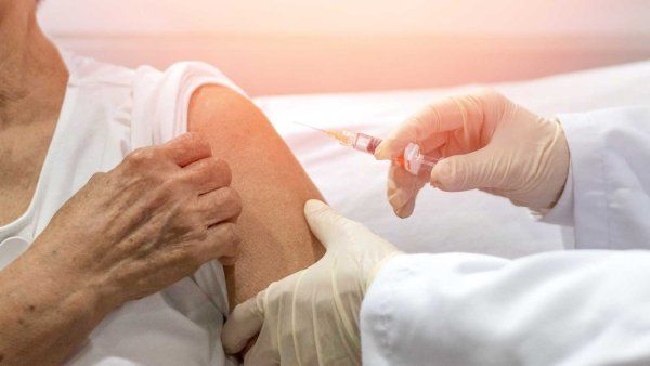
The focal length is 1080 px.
The estimated distance from the white latex glove at (481,151) to the syringe at (372,144) is 8 centimeters.
